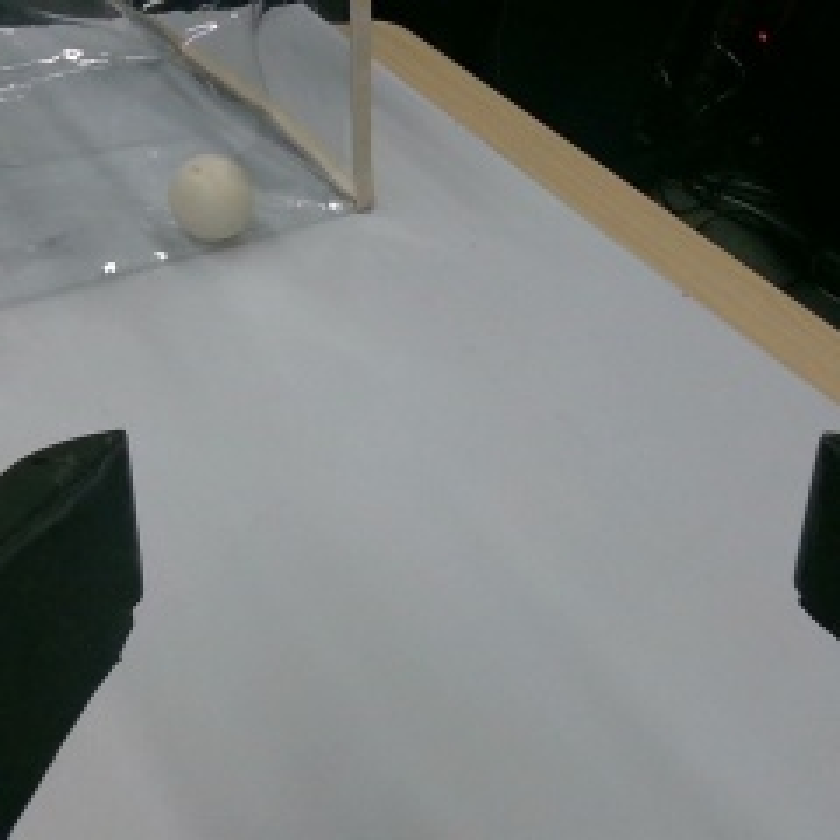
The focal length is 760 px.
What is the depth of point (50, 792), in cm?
20.5
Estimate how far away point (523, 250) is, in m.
0.419
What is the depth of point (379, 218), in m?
0.418
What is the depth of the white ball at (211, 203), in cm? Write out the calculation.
Real size ~ 3.9 cm
Edge pixels: (211, 155), (211, 239)
Apparent size = 239 - 155 = 84 px
Depth = focal length * real size / apparent size = 760 * 3.9 / 84 = 35.3 cm
